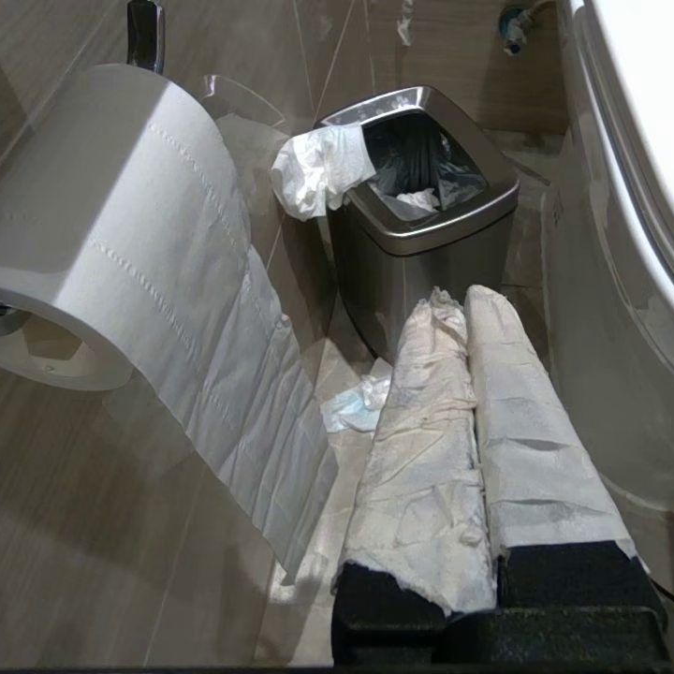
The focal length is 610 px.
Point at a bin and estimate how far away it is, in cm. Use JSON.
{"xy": [407, 249], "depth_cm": 61.9}
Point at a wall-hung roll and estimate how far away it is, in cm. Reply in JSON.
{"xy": [104, 244], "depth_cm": 16.6}
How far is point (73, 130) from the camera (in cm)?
18.1
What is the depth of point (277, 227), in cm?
61.2
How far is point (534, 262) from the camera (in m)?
0.98
